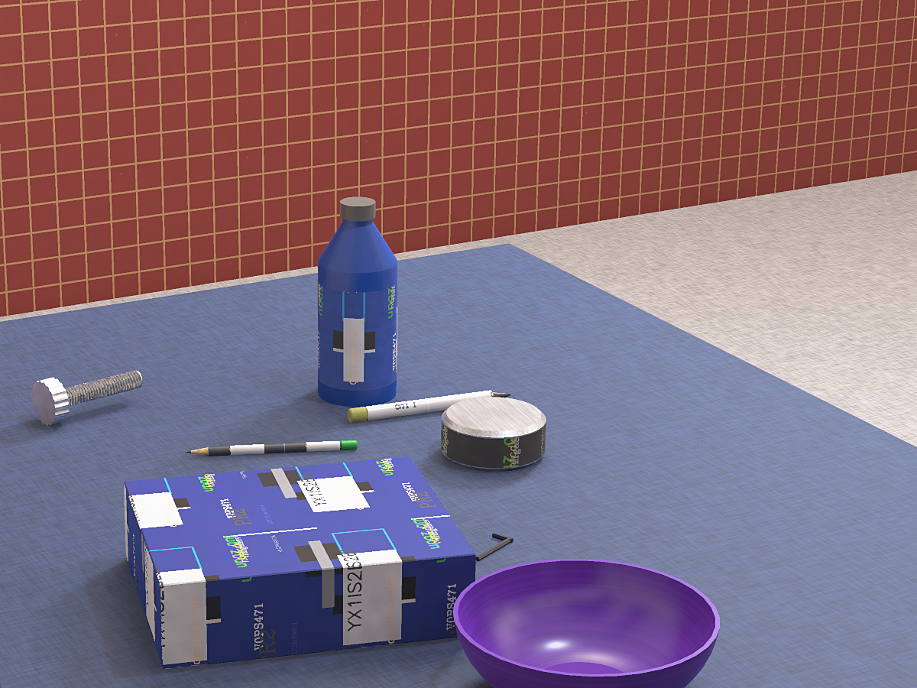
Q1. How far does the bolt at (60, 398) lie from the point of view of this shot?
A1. Approximately 1.93 metres.

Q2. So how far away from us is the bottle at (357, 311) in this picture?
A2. 1.97 metres or so.

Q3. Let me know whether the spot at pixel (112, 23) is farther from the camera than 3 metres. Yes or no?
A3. yes

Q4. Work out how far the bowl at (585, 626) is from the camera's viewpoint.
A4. It's roughly 1.57 metres from the lens.

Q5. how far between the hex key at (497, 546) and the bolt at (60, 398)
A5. Roughly 0.43 metres in a straight line.

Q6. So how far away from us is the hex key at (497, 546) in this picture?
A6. Somewhere near 1.73 metres.

